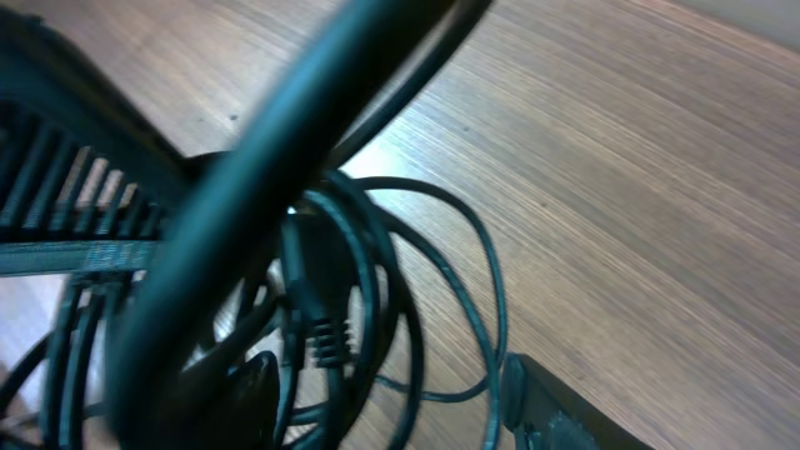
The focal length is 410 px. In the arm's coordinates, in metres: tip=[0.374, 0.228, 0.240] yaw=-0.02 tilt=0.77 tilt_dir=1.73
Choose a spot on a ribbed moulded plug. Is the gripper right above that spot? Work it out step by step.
Ribbed moulded plug: pixel (328, 331)
Where the gripper would land: (450, 366)
Offset right in the image ≈ -0.018 m
Offset up in the image ≈ 0.010 m
Image right, in the arm's axes = (cos(yaw), sin(yaw)) = (cos(-0.02), sin(-0.02)) = (1.000, -0.020)
Image up, in the arm's axes = (-sin(yaw), cos(yaw)) = (0.020, 1.000)
Move = offset right × image right + offset up × image up = -0.018 × (1.000, -0.020) + 0.010 × (0.020, 1.000) = (-0.018, 0.010) m
Target = tip + move = (0.374, 0.228) + (-0.018, 0.010) = (0.356, 0.238) m
Length of the move = √((-0.018)² + 0.010²) = 0.021 m
Lined up (within 0.02 m)? 0.021 ≥ 0.02, so no
